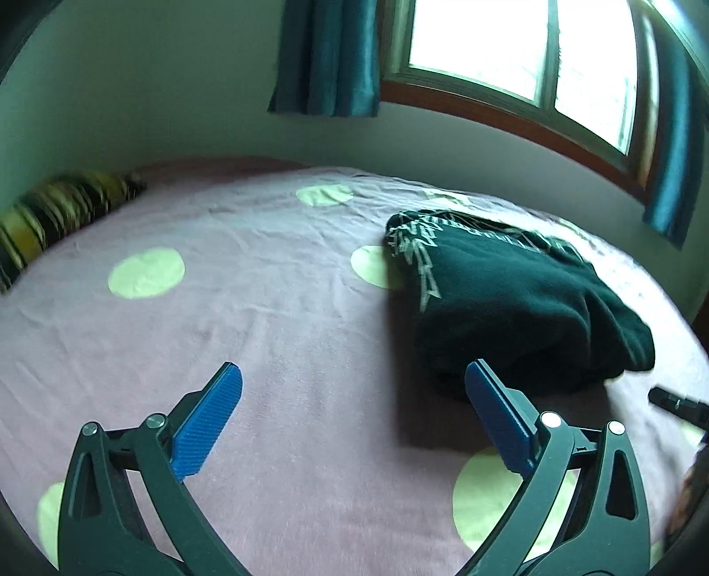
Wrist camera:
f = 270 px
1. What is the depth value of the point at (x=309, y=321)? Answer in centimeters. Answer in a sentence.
It's roughly 23.0 cm from the lens.
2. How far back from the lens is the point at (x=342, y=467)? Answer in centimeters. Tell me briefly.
13.2 cm or so.
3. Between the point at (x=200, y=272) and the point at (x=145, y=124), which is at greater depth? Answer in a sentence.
The point at (x=145, y=124) is further.
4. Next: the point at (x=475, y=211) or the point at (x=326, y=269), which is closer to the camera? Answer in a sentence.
It looks like the point at (x=326, y=269) is nearer.
